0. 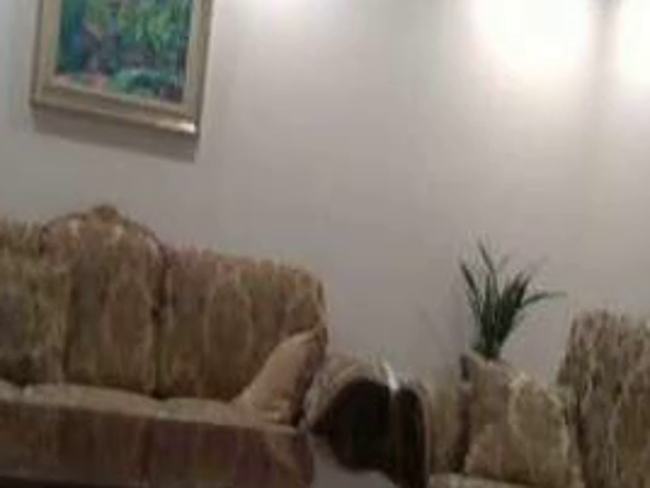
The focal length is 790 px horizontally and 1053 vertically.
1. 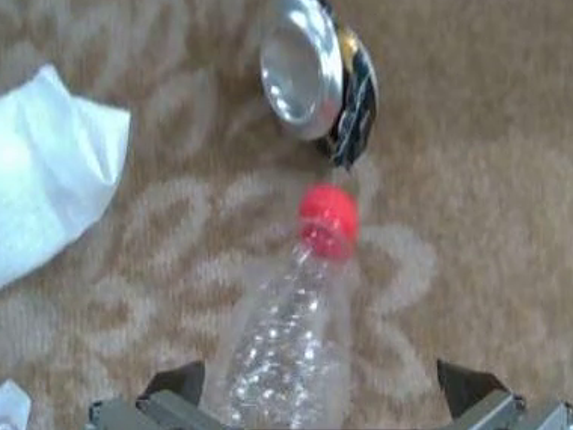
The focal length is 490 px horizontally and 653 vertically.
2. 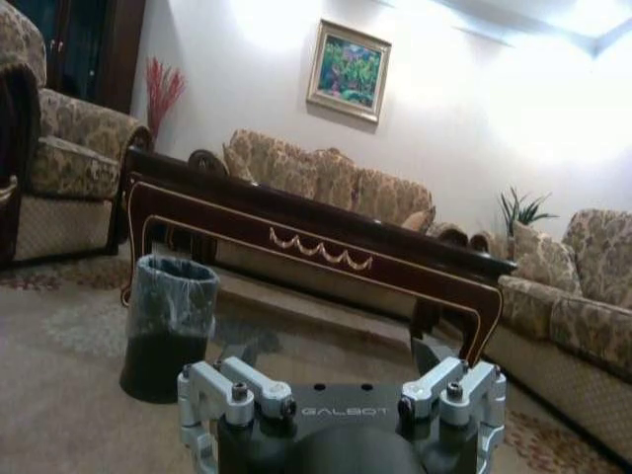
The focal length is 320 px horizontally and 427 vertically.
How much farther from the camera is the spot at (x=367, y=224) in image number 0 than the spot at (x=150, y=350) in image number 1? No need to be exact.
3.8 m
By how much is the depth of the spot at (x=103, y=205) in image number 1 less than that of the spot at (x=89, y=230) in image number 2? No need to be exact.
1.5 m
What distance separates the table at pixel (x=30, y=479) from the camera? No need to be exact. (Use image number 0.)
Approx. 1.6 m
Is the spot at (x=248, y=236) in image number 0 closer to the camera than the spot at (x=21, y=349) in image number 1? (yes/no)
No
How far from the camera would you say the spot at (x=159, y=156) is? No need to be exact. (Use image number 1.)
Approx. 0.3 m
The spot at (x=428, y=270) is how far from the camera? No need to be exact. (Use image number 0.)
Approx. 4.1 m
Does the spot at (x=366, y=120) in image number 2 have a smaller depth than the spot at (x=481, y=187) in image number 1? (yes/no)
No
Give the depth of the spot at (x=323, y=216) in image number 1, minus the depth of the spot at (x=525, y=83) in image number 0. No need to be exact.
-4.0 m
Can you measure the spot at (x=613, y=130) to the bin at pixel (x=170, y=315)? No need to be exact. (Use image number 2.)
Approx. 4.0 m
